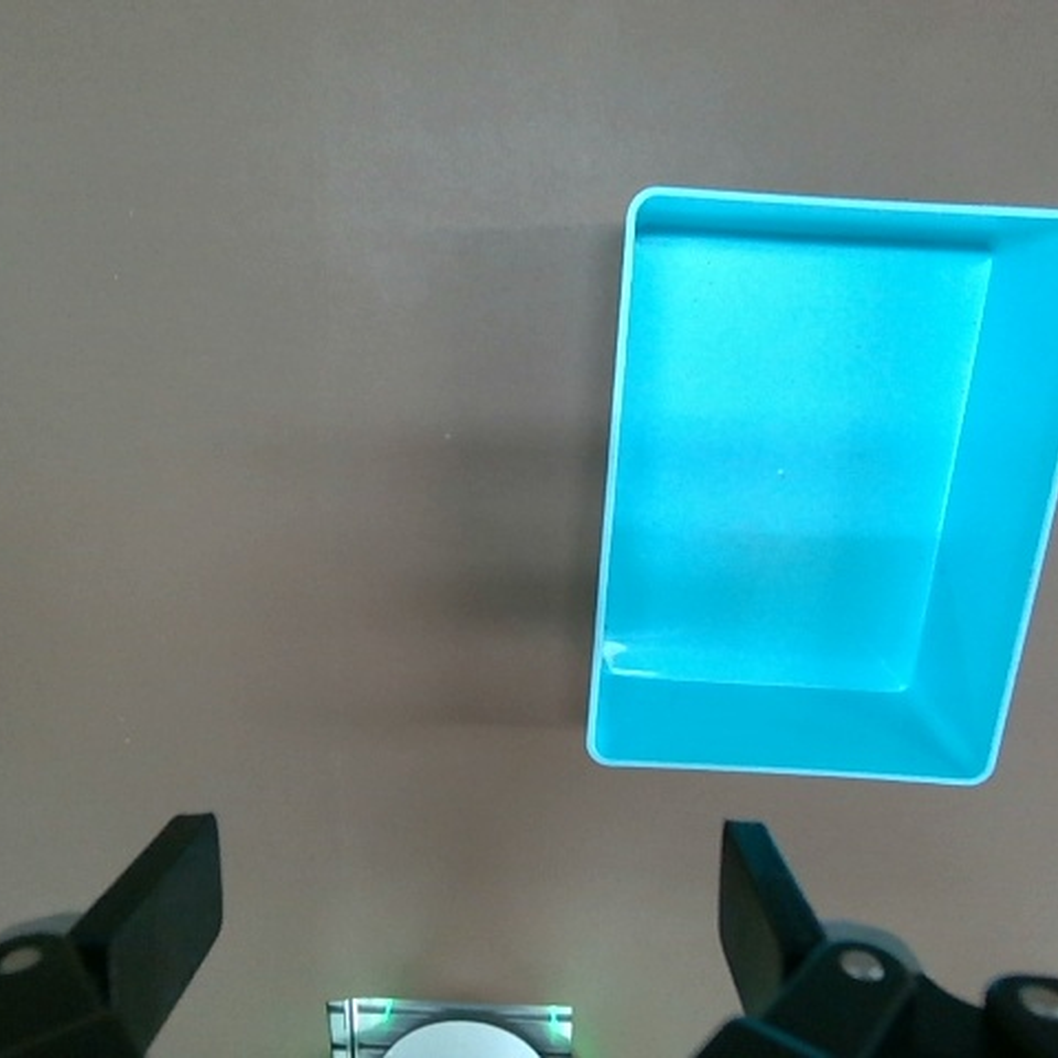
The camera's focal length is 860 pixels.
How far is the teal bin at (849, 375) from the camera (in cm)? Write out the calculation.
Real size ≈ 25.1 cm
Edges: (610, 469), (1054, 503)
Apparent size = √((1054 - 610)² + (503 - 469)²) = 445 px
Distance from the camera = focal length · real size / apparent size = 860 · 25.1 / 445 = 48.5 cm
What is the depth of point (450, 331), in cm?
53.3
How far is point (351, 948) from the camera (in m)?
0.664
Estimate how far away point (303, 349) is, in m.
0.539
